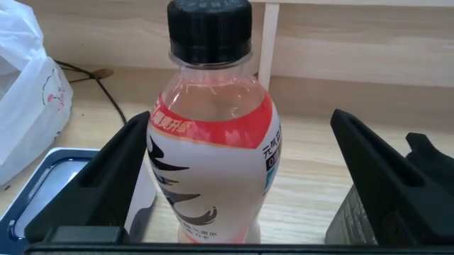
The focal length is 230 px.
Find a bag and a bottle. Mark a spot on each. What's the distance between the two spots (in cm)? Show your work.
Bag: pixel (35, 88), depth ~ 26.9 cm
Bottle: pixel (215, 137), depth ~ 8.5 cm
Difference across the image ~ 22.3 cm
Depth difference = 26.9 - 8.5 = 18.4 cm
Total distance = sqrt(difference across the image**2 + depth difference**2) = sqrt(22.3**2 + 18.4**2) = 28.9 cm
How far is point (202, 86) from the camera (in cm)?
8.2
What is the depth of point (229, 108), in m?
0.085
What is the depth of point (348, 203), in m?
0.176
